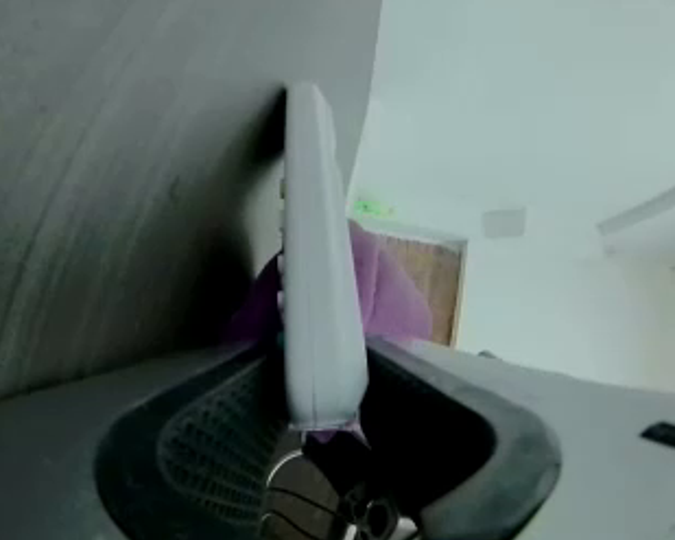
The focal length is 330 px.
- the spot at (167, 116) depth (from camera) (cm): 6.7
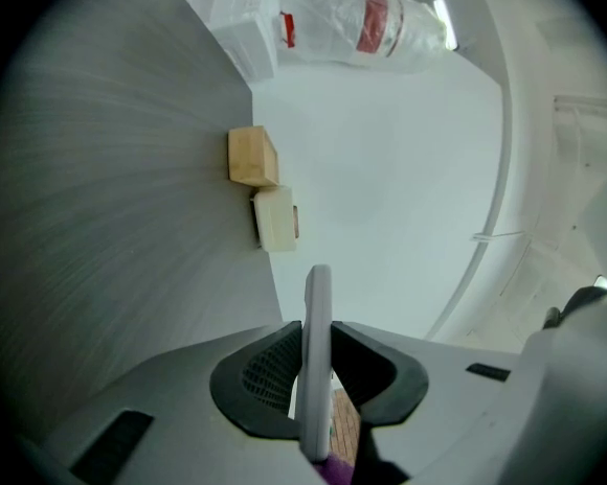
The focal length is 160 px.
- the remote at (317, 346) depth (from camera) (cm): 9.2
